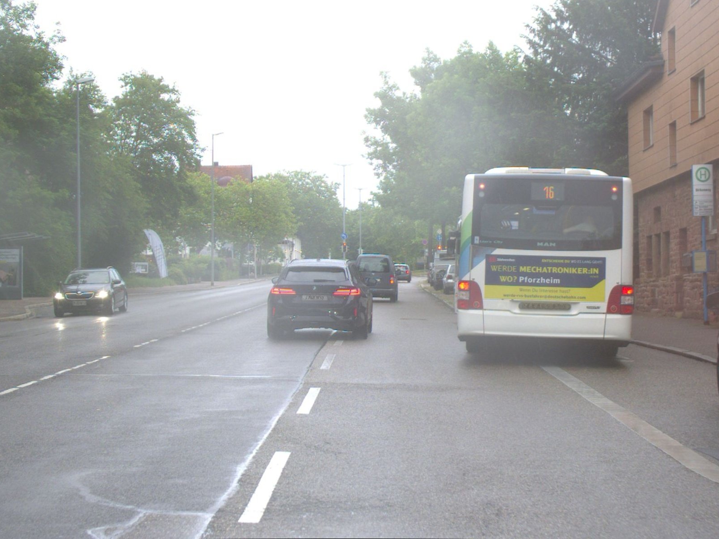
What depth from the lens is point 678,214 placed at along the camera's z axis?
134 feet

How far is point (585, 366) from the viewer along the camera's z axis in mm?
21925

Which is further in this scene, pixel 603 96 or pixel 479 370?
pixel 603 96

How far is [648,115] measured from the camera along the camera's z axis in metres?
43.9

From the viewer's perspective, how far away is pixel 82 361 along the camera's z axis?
843 inches

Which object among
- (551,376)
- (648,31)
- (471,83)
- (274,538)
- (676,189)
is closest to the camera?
(274,538)

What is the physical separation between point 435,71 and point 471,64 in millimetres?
11558

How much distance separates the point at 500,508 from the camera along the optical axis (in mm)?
9482

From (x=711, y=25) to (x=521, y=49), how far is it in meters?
17.0

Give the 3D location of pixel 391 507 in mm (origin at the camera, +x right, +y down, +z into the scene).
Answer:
(197, 1468, 9561)

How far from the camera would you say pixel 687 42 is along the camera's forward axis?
39.2 meters

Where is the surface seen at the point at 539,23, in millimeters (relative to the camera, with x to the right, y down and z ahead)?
(5615, -7595, 47963)

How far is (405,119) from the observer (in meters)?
63.7

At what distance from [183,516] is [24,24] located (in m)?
52.8

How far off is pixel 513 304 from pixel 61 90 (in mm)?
56880

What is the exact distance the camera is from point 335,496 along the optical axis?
9915 mm

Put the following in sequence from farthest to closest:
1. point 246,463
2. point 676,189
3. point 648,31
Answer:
point 648,31 > point 676,189 > point 246,463

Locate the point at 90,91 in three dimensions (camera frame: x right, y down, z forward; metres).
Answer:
(-13.74, -9.05, 78.63)

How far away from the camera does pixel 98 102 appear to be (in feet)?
260

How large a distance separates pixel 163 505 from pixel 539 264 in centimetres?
1319

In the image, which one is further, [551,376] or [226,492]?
[551,376]

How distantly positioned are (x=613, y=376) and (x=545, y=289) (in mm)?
2174

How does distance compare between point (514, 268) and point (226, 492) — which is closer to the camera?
point (226, 492)
